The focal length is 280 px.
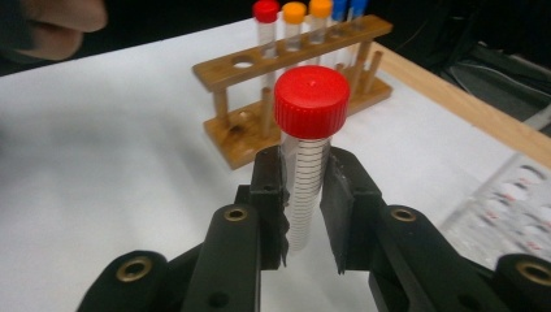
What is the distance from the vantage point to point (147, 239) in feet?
0.765

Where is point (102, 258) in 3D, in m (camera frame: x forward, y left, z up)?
(0.221, 0.137, -0.081)

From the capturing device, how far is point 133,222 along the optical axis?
0.796 feet

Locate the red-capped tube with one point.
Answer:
(307, 189)

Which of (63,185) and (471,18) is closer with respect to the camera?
(63,185)

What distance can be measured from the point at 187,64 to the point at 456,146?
1.217 ft

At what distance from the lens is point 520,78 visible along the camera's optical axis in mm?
1591

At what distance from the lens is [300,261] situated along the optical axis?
22.7 cm

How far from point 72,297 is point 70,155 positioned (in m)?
0.150

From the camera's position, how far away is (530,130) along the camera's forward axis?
14.86 inches

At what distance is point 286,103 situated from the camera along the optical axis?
63 millimetres

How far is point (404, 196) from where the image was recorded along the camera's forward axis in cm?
27.3

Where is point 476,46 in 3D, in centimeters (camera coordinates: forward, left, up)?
(181.6, -130.4, 70.9)

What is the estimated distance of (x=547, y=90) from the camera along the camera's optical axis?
1.519 m

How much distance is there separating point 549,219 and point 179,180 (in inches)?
11.26

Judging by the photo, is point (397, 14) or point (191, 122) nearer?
point (191, 122)

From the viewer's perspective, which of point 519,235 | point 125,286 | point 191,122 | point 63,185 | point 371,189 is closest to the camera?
point 125,286
